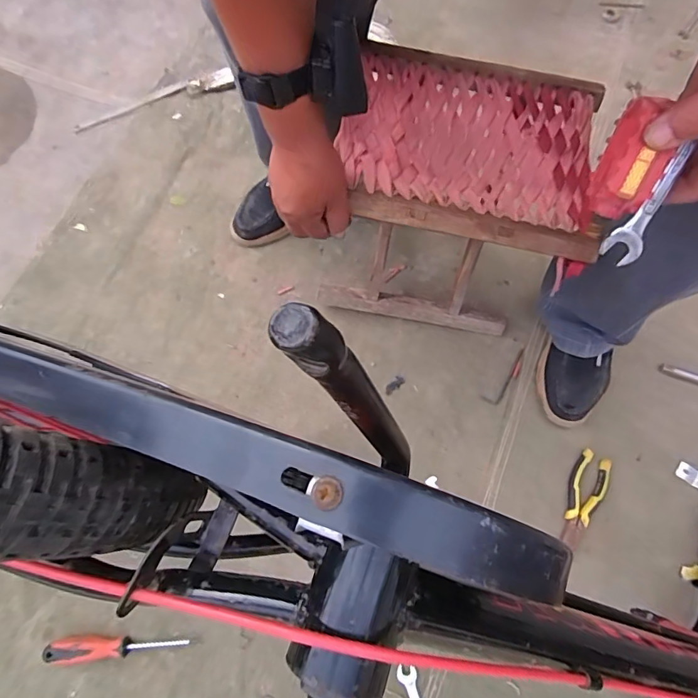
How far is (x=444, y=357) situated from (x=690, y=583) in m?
0.47

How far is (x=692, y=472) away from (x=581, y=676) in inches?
24.63

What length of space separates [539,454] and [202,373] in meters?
0.56

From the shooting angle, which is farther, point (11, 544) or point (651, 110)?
point (651, 110)

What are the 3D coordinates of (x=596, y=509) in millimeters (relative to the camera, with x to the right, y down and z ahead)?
(370, 240, 704)

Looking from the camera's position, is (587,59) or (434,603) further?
(587,59)

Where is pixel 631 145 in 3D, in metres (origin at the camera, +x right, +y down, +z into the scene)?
(0.186, -0.134, 0.310)

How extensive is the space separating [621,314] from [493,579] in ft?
1.72

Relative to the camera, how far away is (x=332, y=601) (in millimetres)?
212

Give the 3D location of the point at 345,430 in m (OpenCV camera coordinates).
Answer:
(-0.005, 0.129, 0.750)

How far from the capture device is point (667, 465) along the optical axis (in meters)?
0.73

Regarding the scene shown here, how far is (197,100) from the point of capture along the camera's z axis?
0.98 meters

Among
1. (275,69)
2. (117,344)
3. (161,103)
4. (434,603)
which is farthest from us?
(161,103)

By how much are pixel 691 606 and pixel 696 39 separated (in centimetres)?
111.6

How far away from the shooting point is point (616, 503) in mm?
709

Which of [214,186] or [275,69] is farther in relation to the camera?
[214,186]

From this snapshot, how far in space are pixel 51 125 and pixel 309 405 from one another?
2.646 feet

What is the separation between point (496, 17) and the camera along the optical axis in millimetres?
1084

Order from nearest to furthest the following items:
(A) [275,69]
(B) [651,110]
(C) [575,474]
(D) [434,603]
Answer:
(D) [434,603] < (B) [651,110] < (A) [275,69] < (C) [575,474]

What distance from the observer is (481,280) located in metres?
0.82

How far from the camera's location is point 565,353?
74.1 cm

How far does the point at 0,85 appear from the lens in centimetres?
102.3

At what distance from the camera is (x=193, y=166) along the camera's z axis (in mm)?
934
